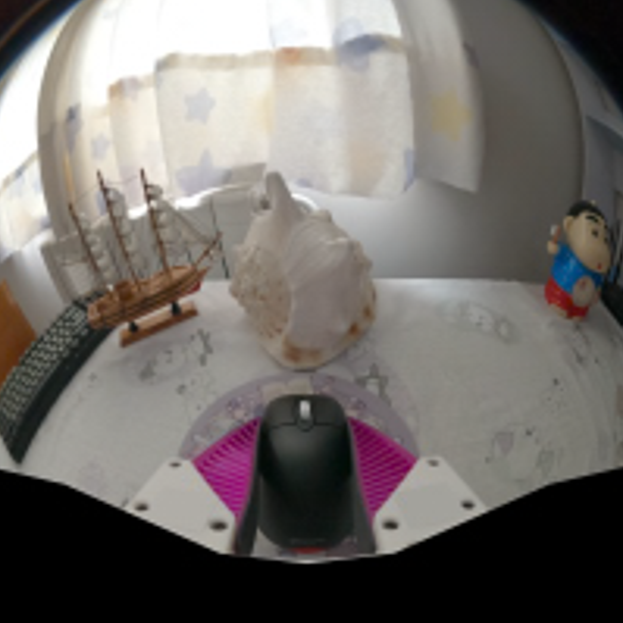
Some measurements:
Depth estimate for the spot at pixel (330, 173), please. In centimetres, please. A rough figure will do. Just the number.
48
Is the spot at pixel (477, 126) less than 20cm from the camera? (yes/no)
No.
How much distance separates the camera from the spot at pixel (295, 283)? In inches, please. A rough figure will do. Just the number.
11
